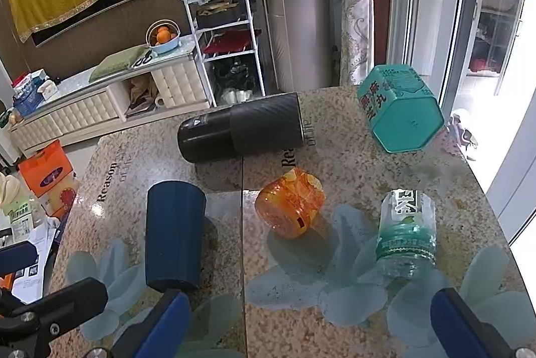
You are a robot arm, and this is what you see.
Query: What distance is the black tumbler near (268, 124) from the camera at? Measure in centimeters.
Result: 39 cm.
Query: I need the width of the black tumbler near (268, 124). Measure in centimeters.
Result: 7 cm.
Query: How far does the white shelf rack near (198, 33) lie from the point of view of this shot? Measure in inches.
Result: 54 in.
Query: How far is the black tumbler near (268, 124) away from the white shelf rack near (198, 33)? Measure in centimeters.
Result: 137 cm.
